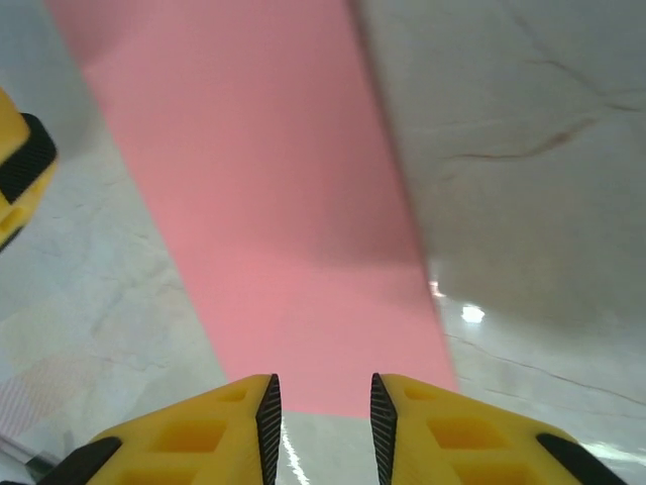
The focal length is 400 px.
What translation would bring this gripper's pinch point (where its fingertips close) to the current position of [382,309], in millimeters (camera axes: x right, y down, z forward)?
(18, -15, 27)

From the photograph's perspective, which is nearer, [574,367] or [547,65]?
[547,65]

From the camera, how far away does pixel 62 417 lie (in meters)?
0.324

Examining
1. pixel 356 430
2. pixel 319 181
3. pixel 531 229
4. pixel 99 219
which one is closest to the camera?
pixel 531 229

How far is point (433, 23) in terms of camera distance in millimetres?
84

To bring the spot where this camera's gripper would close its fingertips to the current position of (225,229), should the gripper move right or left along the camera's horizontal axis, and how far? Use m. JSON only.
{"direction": "left", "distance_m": 0.034}

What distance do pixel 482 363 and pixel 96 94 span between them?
16.1 centimetres

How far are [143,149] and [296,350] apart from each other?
3.66 inches

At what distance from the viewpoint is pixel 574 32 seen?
2.87 inches

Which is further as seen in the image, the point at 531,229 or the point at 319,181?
the point at 319,181

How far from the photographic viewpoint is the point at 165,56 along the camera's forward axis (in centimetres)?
12.3

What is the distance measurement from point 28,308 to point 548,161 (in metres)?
0.312

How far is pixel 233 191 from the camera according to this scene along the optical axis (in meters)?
0.131

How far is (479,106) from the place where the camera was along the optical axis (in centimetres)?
8.6

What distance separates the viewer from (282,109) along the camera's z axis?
0.110 meters

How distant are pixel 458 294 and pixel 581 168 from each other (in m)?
0.042

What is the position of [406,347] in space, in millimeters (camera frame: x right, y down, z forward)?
(27, 31, 121)

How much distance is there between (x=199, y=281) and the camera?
159 mm

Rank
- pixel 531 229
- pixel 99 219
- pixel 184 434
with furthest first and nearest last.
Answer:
pixel 99 219 > pixel 531 229 > pixel 184 434

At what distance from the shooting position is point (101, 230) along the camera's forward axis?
0.596ft

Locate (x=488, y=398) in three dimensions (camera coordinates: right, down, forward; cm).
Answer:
(4.9, 4.4, 11.3)

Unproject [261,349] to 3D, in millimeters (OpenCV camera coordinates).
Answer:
(-22, 41, 156)

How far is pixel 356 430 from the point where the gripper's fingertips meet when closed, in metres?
0.066

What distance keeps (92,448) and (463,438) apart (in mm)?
61

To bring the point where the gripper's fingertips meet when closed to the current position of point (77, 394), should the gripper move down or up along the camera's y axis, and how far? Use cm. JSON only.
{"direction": "down", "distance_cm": 7.4}

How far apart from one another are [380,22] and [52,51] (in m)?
0.132

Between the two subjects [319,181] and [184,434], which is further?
[319,181]
